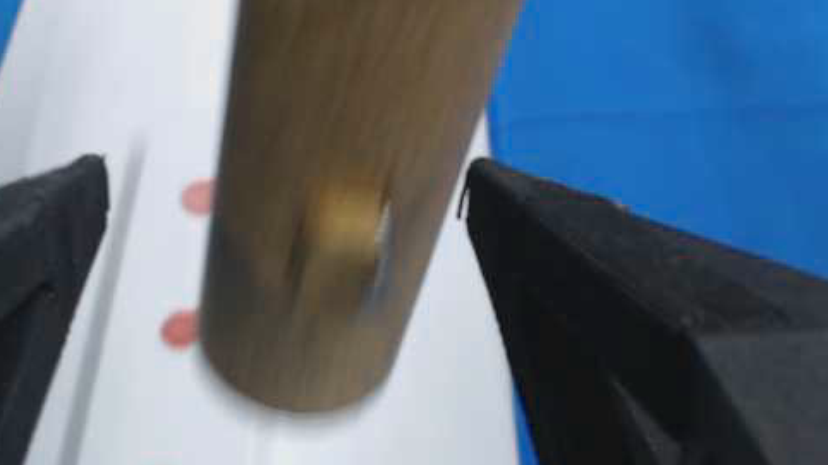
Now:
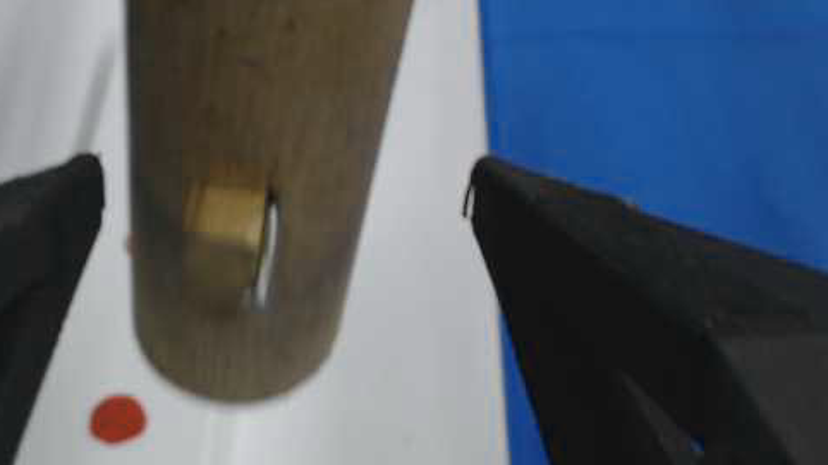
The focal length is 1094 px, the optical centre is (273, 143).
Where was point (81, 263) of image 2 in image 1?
on the gripper
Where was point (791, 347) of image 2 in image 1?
on the gripper
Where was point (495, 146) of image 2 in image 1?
hidden
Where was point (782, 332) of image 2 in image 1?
on the gripper
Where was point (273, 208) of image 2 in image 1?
moved
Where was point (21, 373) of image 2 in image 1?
on the gripper
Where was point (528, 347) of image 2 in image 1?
on the gripper
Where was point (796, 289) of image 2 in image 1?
on the gripper
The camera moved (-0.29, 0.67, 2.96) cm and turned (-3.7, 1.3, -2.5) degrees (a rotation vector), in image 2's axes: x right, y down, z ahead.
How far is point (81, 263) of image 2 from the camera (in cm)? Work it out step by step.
Same point in image 1: it moves with the camera, so can't triangulate
Depth by eye ≈ 15.9 cm
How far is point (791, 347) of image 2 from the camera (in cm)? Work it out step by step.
Same point in image 1: it moves with the camera, so can't triangulate
Depth by eye ≈ 9.0 cm
